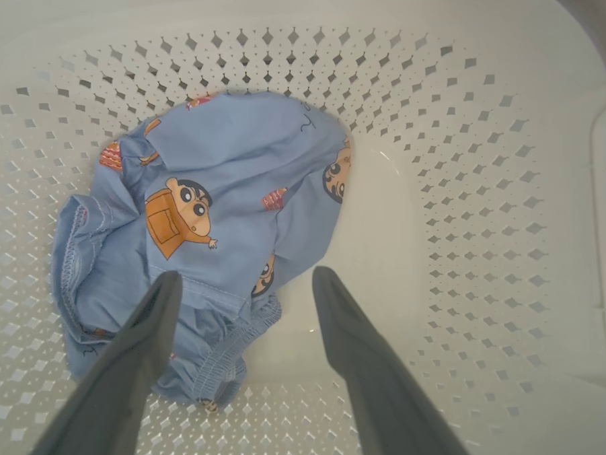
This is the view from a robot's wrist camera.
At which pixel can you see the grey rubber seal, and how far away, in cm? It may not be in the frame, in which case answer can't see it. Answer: can't see it
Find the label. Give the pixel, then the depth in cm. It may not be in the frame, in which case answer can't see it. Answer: can't see it
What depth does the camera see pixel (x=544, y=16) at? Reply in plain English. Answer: Roughly 12.7 centimetres.
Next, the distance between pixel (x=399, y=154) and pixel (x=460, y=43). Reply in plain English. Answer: Roughly 9.6 centimetres in a straight line.
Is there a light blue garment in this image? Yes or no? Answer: yes
